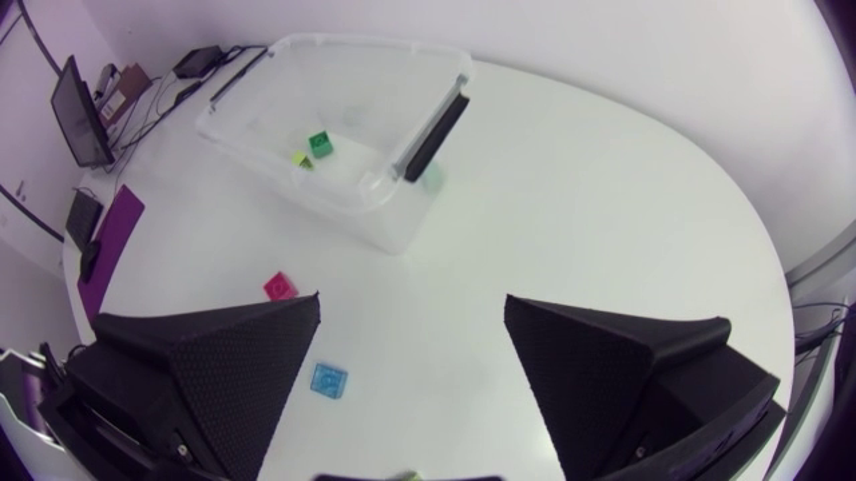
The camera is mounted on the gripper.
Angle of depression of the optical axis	65°
